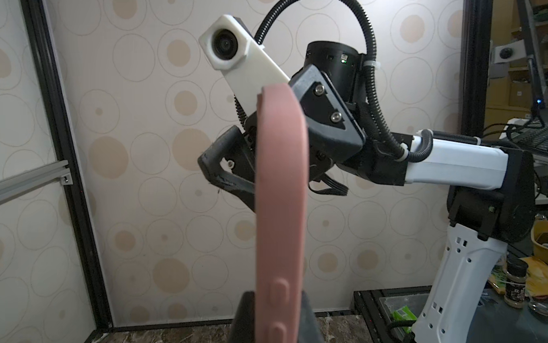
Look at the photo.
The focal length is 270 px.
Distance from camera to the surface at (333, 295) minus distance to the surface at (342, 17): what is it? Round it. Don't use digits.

eight inches

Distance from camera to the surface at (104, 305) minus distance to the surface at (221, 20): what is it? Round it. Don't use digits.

twenty-three inches

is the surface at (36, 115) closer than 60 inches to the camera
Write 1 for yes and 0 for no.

1

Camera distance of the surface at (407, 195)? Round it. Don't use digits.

twenty-nine inches

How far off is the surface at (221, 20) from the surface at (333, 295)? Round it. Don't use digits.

thirty-one inches

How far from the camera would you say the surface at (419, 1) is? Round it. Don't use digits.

twenty-four inches

